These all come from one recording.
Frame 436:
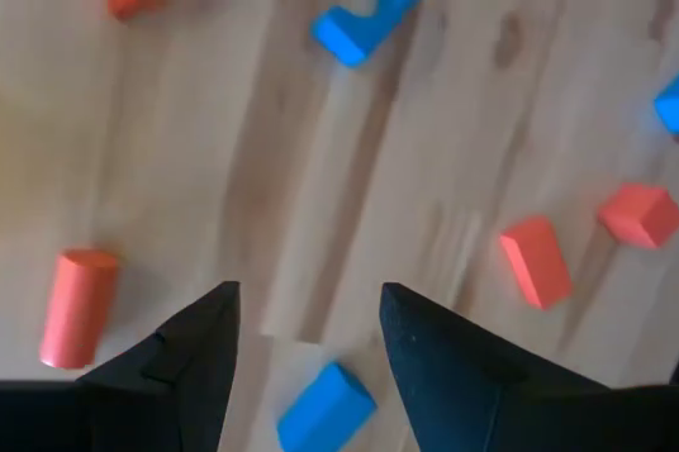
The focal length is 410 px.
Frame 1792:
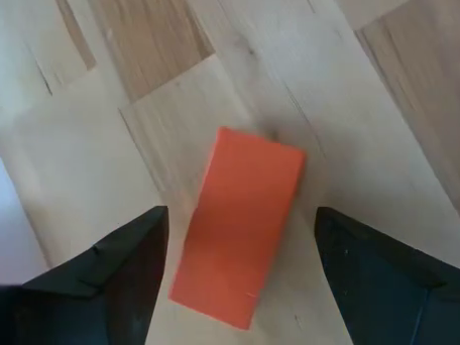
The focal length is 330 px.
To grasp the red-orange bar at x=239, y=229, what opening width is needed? Approx. 2.9 centimeters.
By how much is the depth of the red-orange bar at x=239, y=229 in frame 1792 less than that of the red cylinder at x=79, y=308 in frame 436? 11.1 centimeters.
